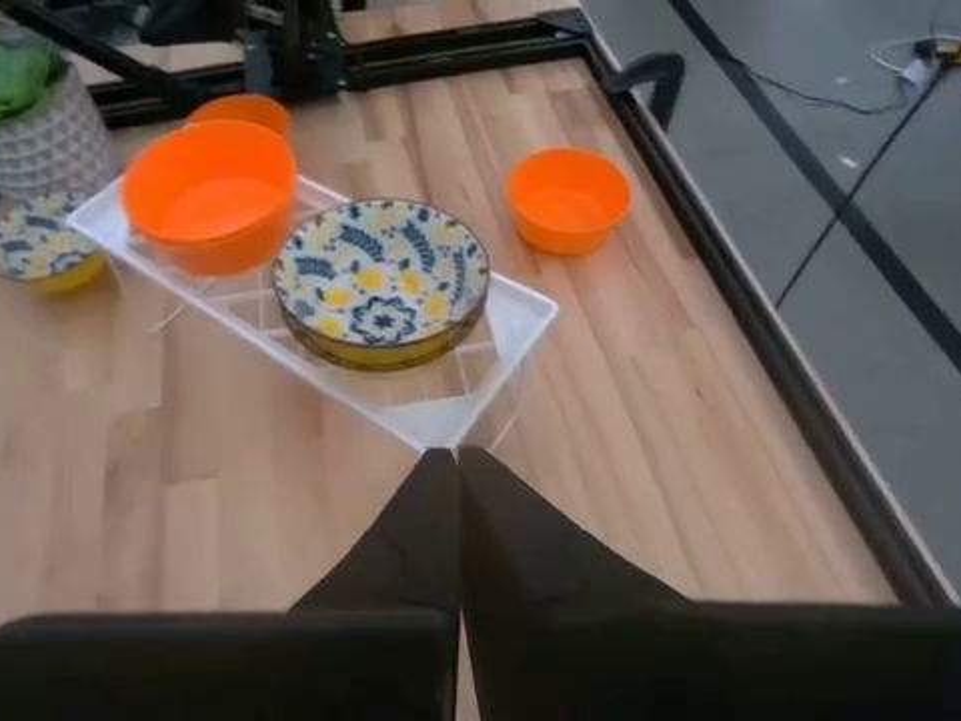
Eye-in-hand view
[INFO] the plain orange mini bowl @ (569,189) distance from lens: 68cm
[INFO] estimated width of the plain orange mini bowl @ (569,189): 12cm
